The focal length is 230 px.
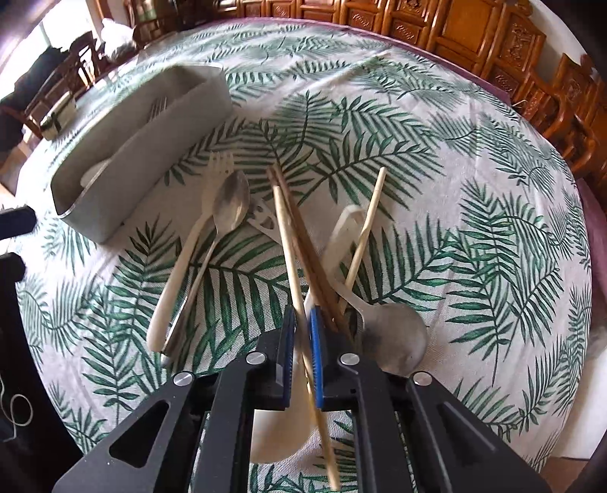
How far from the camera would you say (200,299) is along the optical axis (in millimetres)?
142

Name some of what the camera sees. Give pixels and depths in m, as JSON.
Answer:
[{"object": "metal spoon", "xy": [228, 212], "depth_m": 0.165}, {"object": "cream fork", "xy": [182, 262], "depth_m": 0.147}, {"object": "grey tray", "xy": [125, 190], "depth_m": 0.151}, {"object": "pale chopstick", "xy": [288, 243], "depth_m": 0.145}, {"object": "white ladle", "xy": [338, 239], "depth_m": 0.154}]

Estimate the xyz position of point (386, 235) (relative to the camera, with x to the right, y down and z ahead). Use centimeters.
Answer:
(5.9, -1.4, 15.7)

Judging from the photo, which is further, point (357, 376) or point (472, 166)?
point (472, 166)

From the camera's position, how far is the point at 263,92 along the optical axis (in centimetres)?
22.6

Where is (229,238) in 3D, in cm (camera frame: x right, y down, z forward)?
(-5.1, -1.2, 15.7)

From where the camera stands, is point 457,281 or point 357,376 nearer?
point 357,376

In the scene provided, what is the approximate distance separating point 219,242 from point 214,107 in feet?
0.466

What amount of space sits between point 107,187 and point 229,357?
0.527 feet

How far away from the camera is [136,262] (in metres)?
0.152

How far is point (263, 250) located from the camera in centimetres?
15.4

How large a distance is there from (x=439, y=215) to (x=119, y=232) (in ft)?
0.899

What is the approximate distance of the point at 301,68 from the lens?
25.4cm

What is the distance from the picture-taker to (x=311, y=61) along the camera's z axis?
26.4 centimetres

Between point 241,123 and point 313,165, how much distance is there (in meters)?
0.097

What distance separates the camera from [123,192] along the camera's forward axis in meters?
0.150

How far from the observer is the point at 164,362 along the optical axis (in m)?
0.126

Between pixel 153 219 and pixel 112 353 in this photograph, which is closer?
pixel 112 353
